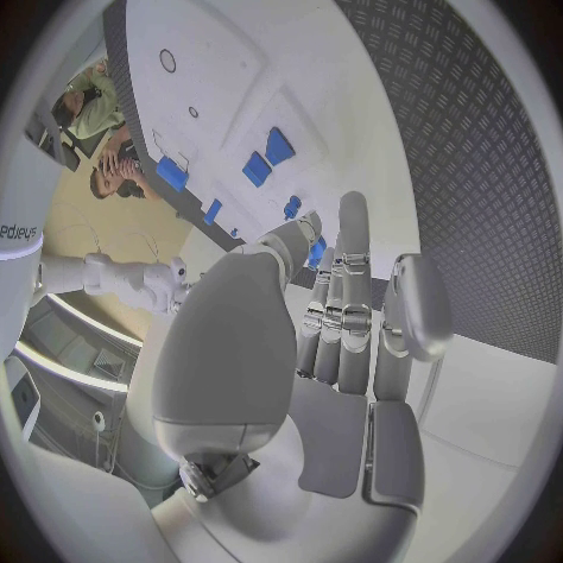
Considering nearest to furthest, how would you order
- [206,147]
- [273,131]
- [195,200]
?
[273,131] → [206,147] → [195,200]

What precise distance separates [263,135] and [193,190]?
28.2cm

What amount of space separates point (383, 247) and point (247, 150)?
0.537 ft

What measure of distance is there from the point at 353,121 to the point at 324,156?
32 mm

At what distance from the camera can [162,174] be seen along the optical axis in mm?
229

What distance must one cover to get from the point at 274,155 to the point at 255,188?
0.10 metres

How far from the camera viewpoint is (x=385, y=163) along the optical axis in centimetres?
8.7

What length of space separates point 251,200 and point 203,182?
11.2cm

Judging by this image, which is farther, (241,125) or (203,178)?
(203,178)

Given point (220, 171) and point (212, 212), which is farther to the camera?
point (212, 212)

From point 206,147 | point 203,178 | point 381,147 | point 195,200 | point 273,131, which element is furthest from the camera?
point 195,200

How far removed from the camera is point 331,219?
17.0cm

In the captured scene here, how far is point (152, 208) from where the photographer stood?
5.896 feet

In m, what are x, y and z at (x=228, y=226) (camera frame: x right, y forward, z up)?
(-0.117, 0.340, 0.098)

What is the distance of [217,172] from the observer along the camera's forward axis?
20.7 centimetres

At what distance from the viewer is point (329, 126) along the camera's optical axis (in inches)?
3.49

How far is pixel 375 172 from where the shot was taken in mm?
98

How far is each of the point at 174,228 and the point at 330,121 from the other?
7.967 ft

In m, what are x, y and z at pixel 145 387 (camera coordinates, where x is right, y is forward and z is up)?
(-1.089, 0.920, -0.676)

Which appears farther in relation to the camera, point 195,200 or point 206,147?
point 195,200

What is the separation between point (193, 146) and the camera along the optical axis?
0.564 feet

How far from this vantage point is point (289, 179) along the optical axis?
0.15 meters

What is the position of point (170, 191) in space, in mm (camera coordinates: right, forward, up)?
(-377, 445, 245)
